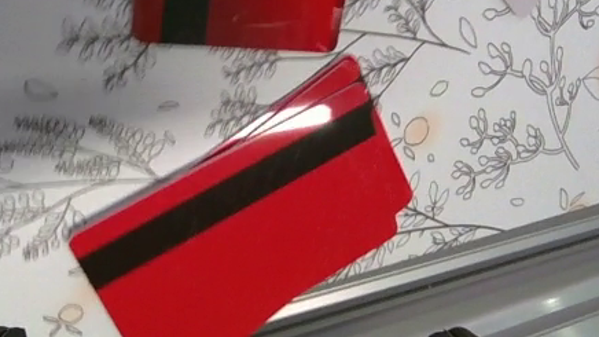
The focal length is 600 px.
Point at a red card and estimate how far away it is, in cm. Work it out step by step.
Pixel: (202, 255)
Endpoints: (112, 319), (389, 147)
Size in pixels = sqrt((389 - 112)^2 + (319 - 147)^2) = 326 px
Actual size: about 8.9 cm
Distance from the camera = focal length * actual size / size in pixels = 600 * 8.9 / 326 = 16.4 cm
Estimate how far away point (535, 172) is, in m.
0.202
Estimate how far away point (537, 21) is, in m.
0.178
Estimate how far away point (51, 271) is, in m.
0.142
